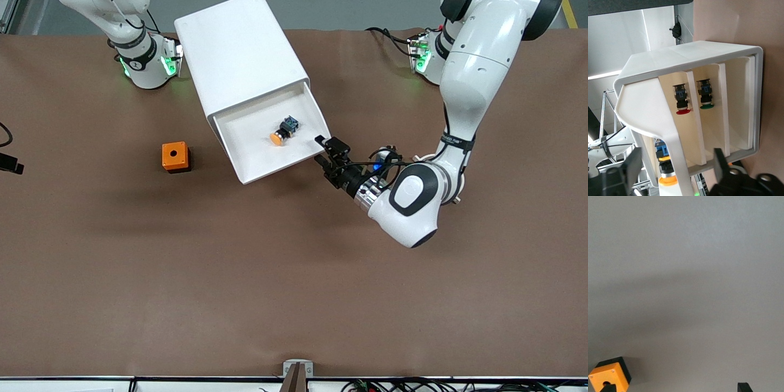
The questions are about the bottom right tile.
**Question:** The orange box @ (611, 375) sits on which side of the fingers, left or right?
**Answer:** Left.

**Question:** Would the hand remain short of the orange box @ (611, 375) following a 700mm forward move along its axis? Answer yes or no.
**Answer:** No.

